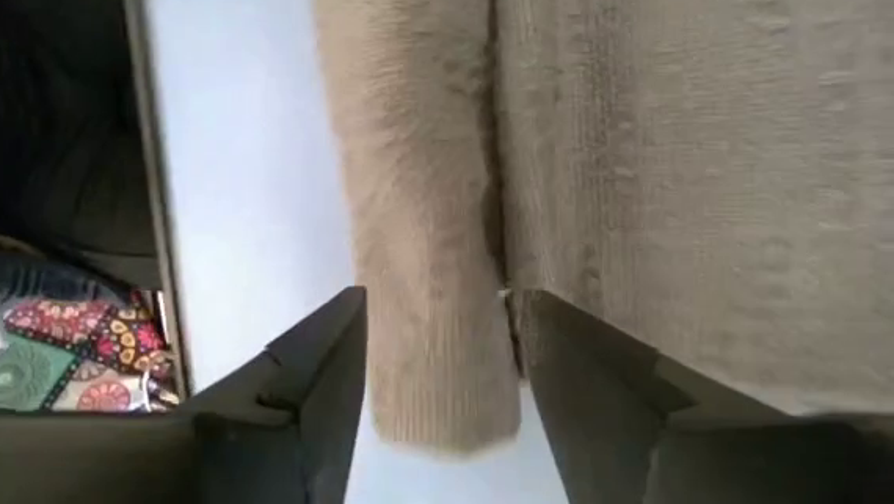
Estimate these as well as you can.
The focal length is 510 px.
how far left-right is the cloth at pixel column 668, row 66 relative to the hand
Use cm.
From here, 6.0 centimetres to the right.
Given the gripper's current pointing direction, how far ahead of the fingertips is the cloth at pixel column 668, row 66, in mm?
40 millimetres.
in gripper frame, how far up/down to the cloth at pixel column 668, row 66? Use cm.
Move the gripper 4.8 centimetres up.
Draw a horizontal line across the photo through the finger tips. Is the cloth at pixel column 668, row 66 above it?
Yes.
